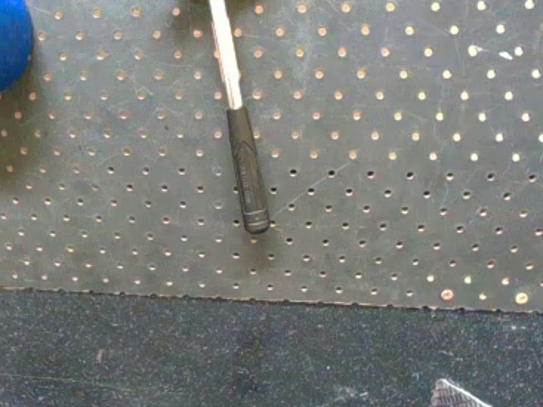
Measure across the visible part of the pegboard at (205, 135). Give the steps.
Actual size ≈ 21.1 cm
Edges: (205, 3), (205, 296)
Size in pixels = 296 - 3 = 293 px
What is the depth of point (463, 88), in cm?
29.2
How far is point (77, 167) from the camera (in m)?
0.359
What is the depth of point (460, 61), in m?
0.286
